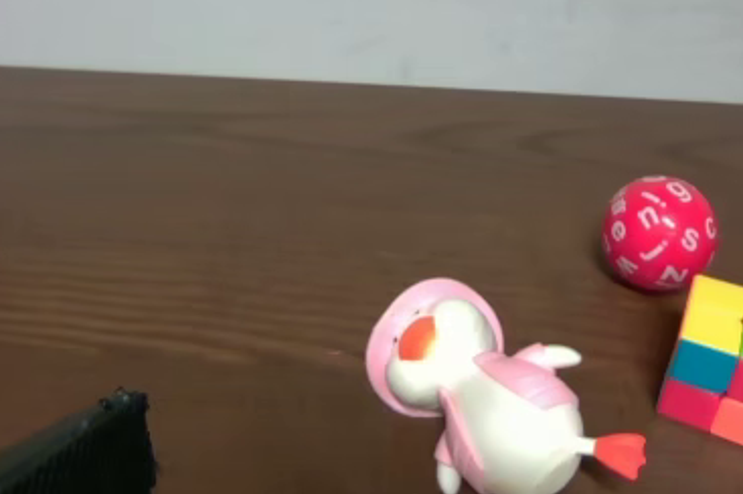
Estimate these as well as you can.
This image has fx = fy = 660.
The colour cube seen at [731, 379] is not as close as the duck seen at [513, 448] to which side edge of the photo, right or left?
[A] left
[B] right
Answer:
A
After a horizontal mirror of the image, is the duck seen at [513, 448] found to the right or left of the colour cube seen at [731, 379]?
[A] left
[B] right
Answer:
B
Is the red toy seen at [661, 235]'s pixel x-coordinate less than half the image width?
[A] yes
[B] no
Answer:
B
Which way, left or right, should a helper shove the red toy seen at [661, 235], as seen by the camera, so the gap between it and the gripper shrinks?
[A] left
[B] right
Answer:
A
